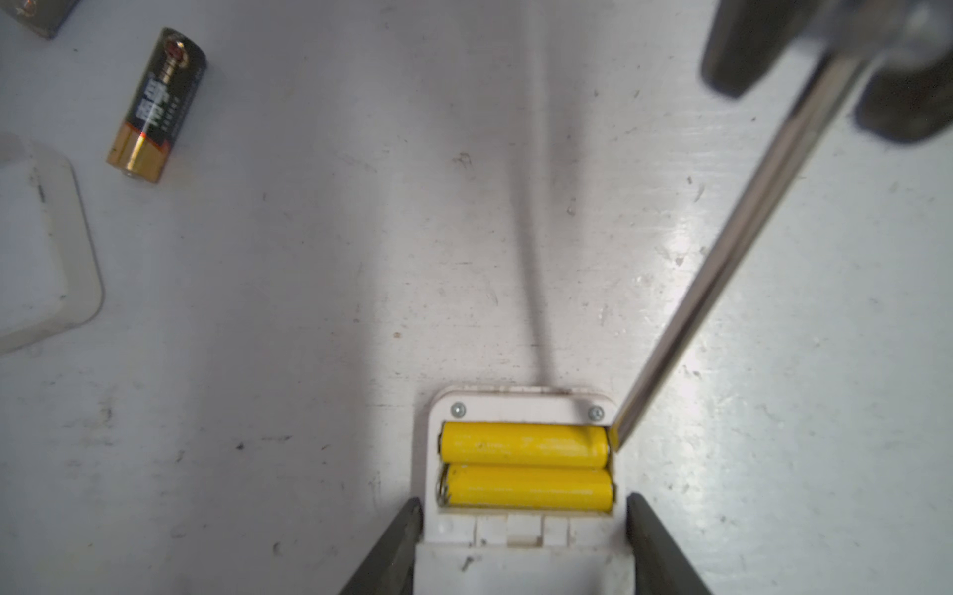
Depth aside, aligning with the black-and-gold battery needs a move of 106mm left and 97mm up.
The Euclidean distance from the gripper fingertips to the white plastic remote control is 30mm.
From the viewpoint of this photo, the black-and-gold battery is 102mm away.
